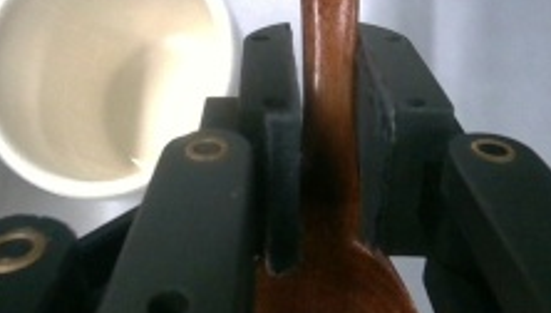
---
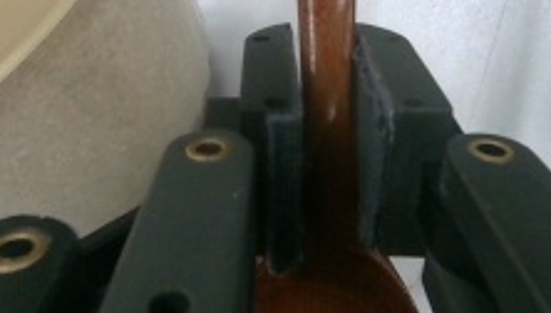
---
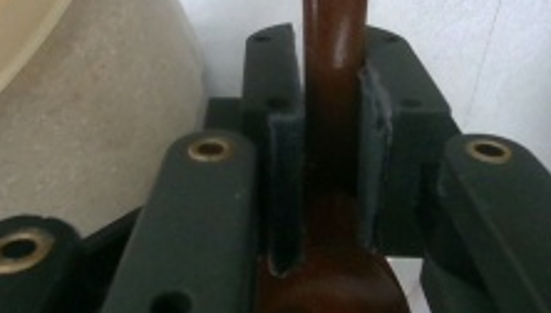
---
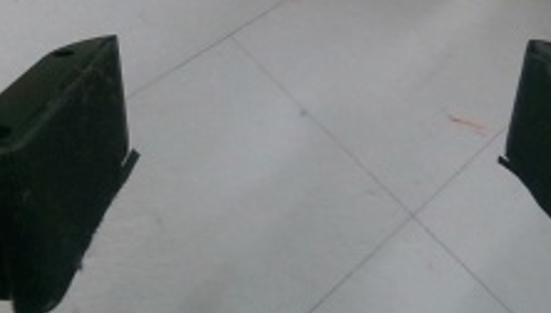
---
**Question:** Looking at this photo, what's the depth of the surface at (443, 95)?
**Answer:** 193 mm

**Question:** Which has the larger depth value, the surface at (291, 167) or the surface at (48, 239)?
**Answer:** the surface at (291, 167)

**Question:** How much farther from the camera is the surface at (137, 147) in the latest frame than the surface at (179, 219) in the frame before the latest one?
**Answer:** 109 mm

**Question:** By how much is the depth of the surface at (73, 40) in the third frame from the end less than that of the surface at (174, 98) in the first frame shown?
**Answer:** 41 mm

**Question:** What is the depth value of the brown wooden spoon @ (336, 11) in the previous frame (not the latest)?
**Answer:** 93 mm

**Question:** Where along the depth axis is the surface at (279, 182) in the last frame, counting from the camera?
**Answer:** 173 mm

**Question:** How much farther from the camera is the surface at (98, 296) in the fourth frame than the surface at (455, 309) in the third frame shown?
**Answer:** 75 mm

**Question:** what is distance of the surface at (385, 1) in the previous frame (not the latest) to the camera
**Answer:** 270 mm

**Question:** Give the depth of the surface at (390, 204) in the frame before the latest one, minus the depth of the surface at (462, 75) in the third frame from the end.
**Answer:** -151 mm

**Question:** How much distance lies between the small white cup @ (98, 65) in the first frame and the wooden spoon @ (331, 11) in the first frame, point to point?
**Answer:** 100 mm

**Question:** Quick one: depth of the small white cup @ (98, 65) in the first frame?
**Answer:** 174 mm

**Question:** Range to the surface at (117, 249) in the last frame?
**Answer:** 160 mm

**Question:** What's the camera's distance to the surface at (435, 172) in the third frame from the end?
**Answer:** 86 mm

